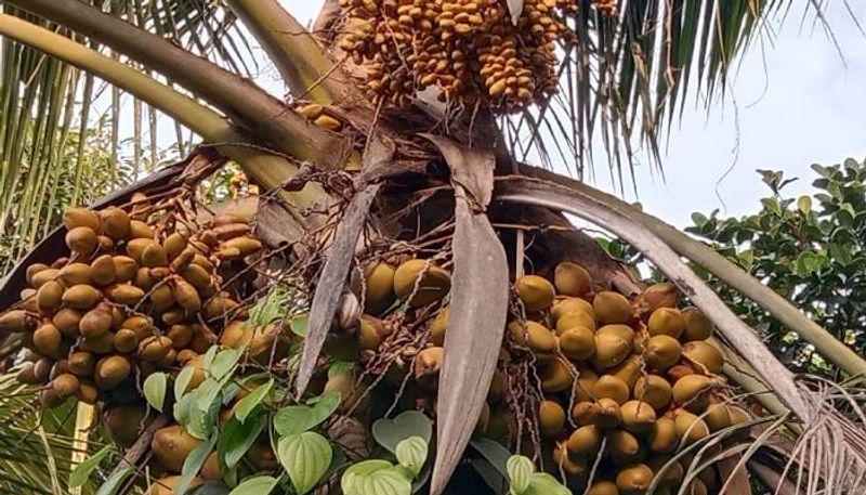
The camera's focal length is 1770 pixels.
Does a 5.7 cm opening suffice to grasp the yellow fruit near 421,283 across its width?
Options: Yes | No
No
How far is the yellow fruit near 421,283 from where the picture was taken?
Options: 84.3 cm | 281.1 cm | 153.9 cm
281.1 cm
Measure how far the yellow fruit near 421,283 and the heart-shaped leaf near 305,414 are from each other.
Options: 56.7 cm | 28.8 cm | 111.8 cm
28.8 cm
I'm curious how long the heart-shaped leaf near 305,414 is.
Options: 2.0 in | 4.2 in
4.2 in
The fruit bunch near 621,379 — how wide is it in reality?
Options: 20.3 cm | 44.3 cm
44.3 cm
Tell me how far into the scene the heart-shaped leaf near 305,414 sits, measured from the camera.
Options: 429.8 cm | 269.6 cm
269.6 cm
